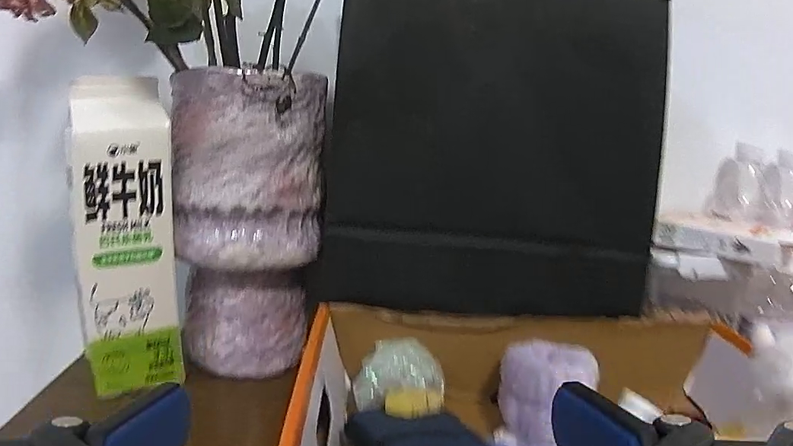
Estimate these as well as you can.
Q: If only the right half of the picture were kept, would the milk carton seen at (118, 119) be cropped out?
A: yes
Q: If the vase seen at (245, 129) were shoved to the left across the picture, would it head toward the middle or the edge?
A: the edge
